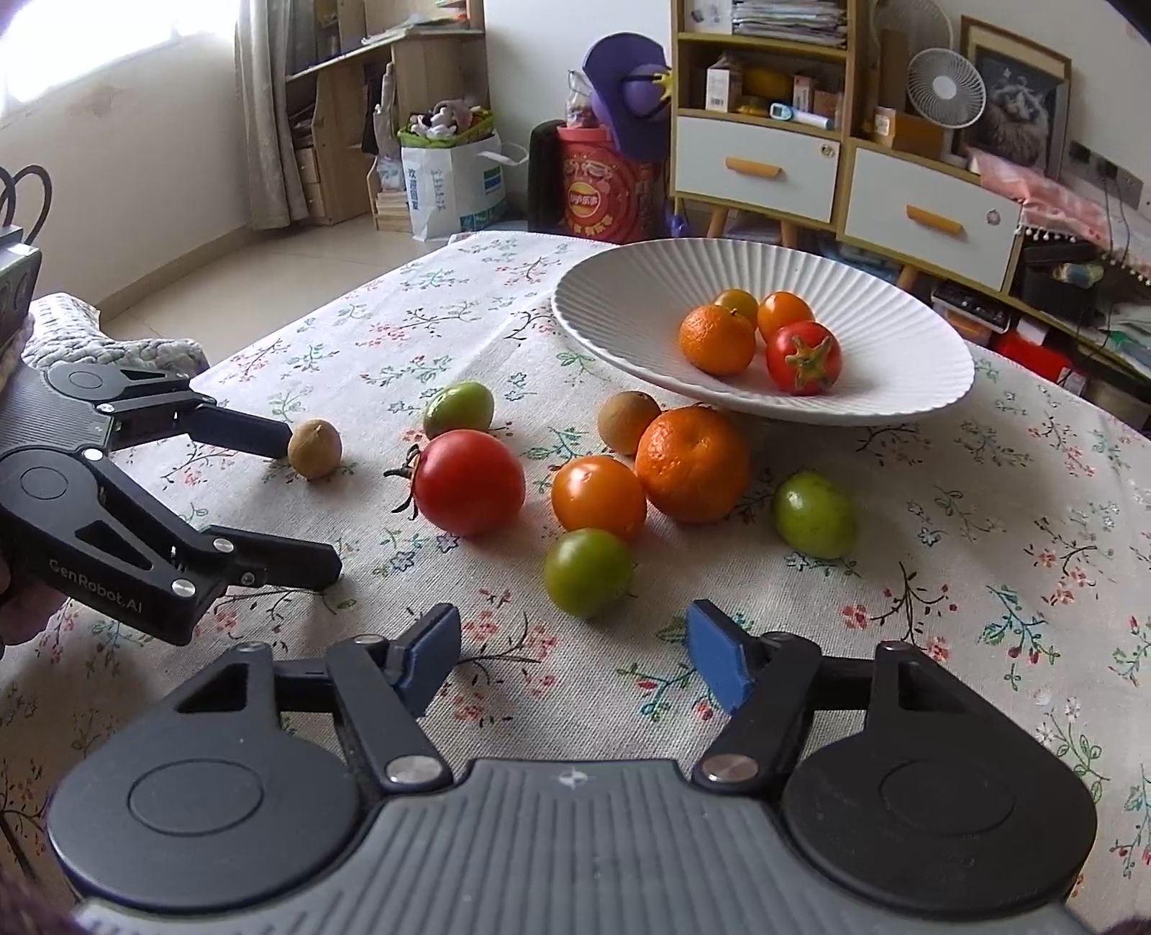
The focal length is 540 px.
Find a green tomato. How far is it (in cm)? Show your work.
Pixel: (589, 563)
Edge pixels: (549, 596), (624, 543)
Apparent span = √((624 − 549)² + (596 − 543)²) = 92 px
Physical span ≈ 2.7 cm
Depth = focal length × physical span / apparent span = 540 × 2.7 / 92 = 15.8 cm
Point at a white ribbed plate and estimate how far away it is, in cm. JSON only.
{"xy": [625, 300], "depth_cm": 26.6}
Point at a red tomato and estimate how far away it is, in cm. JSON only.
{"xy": [805, 358], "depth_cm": 21.0}
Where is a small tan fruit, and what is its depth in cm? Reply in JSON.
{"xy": [314, 449], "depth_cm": 20.7}
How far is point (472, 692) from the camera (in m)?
0.146
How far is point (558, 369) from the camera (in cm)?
26.5
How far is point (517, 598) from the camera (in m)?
0.170
